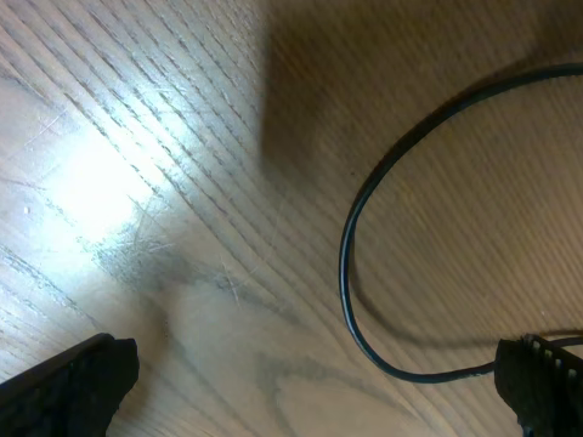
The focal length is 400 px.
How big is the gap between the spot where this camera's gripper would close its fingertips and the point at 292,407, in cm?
15.9

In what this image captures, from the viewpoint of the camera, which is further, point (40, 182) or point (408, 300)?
point (408, 300)

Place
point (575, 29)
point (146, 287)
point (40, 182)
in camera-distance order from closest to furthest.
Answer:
point (575, 29) → point (40, 182) → point (146, 287)

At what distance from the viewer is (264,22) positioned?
14.3 cm

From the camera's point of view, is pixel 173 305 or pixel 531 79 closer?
pixel 531 79

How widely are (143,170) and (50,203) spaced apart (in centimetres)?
4.4

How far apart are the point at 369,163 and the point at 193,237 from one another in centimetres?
8.5

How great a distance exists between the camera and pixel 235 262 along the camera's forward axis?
0.618ft

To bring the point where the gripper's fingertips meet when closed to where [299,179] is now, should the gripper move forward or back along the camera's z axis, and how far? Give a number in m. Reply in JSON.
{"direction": "forward", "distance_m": 0.075}

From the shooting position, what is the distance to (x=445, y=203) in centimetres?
17.5

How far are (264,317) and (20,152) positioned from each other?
128 millimetres

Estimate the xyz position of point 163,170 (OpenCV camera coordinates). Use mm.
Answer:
(-53, -20, 168)

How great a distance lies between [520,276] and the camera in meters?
0.194

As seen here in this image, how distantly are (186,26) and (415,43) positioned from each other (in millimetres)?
85

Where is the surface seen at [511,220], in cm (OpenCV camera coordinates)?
(10.4, 0.1, 17.9)

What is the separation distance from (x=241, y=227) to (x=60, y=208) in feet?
0.253

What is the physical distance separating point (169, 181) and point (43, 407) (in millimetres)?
110

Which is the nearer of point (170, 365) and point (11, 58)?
point (11, 58)

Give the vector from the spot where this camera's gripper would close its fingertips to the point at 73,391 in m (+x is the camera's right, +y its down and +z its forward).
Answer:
(-0.049, 0.000, -0.015)

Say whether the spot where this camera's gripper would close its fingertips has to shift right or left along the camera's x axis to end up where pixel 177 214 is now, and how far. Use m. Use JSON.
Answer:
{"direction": "left", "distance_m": 0.055}

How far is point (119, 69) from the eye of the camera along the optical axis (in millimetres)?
151

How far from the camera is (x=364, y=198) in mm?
173

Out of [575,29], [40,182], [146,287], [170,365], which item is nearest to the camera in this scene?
[575,29]

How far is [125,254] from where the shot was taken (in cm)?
18.6

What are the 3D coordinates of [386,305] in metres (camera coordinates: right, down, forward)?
(0.049, 0.045, 0.201)

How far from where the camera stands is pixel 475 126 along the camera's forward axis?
0.524 feet

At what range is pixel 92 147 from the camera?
0.538 feet
